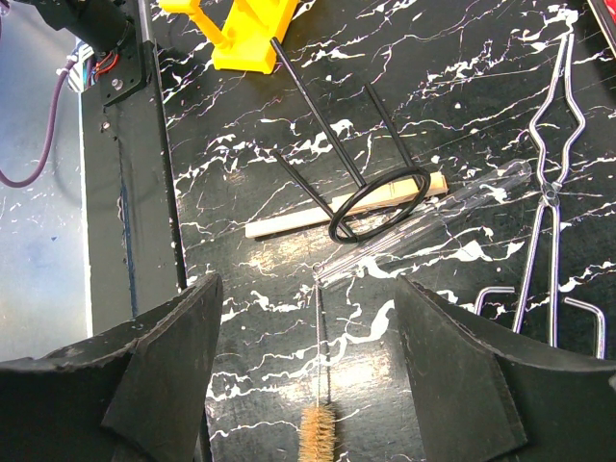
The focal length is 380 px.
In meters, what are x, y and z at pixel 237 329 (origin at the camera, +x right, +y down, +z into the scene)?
(-0.067, 0.085, 0.338)

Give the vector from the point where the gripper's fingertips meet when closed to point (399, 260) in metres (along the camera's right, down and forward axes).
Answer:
(0.071, 0.000, 0.147)

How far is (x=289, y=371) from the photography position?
1.019 ft

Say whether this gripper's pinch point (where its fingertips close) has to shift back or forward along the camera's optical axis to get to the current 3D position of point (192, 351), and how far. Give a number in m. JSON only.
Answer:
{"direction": "back", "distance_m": 0.039}

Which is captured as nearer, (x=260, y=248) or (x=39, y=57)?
(x=260, y=248)

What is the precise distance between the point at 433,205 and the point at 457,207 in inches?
0.70

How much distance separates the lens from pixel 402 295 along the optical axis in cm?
13.6

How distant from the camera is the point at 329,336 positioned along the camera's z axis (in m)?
0.304

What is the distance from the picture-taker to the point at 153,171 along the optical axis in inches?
16.65

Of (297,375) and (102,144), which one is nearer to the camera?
(297,375)

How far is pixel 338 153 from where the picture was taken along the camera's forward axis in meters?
0.306

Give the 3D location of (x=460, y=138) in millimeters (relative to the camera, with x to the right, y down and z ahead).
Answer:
(119, -78, 300)

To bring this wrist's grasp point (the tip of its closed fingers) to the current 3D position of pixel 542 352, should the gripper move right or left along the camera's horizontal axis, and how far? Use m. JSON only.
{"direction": "right", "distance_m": 0.047}

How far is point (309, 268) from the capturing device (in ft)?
1.065

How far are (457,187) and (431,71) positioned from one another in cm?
10.9

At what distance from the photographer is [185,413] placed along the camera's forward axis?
0.104 metres

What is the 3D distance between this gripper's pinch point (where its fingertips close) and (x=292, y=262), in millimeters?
184

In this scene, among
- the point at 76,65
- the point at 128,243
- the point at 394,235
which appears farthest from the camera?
the point at 76,65

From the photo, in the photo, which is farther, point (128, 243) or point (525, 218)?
point (128, 243)

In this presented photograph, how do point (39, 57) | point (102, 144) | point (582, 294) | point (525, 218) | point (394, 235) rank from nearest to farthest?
point (582, 294) → point (525, 218) → point (394, 235) → point (102, 144) → point (39, 57)

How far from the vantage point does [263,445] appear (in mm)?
304

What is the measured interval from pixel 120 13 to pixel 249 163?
0.293 meters

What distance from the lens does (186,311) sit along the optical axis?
0.348 feet

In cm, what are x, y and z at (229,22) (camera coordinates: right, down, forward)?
(-9.1, -23.6, 41.5)

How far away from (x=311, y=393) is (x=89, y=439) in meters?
0.255

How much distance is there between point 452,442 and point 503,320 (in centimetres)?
19.7

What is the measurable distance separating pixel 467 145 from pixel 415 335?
0.224 metres
